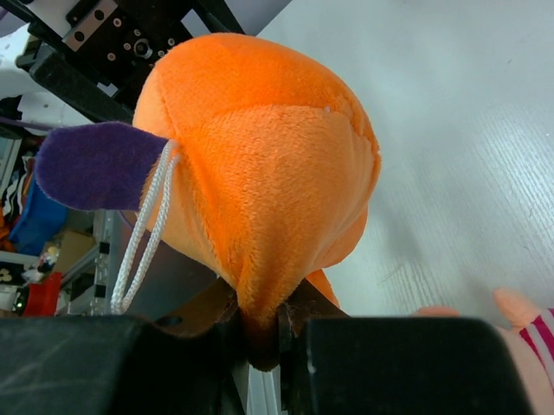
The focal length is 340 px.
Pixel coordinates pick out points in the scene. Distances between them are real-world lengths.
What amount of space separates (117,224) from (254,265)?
90.5 centimetres

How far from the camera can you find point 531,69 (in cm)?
32.6

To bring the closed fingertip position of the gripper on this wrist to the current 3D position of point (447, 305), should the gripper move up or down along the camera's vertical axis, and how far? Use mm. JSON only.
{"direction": "down", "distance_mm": 71}

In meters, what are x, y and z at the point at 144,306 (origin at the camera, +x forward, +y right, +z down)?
(0.689, -0.272, 0.195)

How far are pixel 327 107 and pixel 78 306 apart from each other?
0.971m

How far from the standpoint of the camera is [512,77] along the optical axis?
0.336 m

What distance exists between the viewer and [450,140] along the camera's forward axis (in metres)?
0.361

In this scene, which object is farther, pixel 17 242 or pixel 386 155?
pixel 17 242

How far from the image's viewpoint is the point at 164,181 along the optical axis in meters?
0.092

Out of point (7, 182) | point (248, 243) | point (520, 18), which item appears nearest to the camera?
point (248, 243)

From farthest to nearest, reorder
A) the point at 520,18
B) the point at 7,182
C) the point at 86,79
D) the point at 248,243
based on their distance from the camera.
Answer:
the point at 7,182 > the point at 520,18 > the point at 86,79 > the point at 248,243

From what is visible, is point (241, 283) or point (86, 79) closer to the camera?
point (241, 283)

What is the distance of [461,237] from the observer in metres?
0.327

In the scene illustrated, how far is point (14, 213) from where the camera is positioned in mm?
1667

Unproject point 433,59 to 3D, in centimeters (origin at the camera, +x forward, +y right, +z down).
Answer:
(40.1, 18.3, -17.8)

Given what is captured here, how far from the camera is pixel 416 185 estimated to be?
37.3 cm

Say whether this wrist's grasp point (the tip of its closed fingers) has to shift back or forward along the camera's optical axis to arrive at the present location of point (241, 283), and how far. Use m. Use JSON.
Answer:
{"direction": "back", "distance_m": 0.061}

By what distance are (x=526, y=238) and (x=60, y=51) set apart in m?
0.390

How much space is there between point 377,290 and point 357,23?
15.24 inches

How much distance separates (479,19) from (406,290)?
12.17 inches

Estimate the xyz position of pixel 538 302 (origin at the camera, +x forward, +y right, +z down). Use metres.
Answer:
(0.275, 0.211, 0.075)

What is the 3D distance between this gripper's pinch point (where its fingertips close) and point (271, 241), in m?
0.065

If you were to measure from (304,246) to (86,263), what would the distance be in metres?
0.971

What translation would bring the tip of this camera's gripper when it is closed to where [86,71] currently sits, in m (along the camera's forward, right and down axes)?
(0.096, -0.134, -0.120)

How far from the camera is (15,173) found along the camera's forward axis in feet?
6.006

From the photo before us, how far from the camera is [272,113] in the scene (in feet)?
0.295
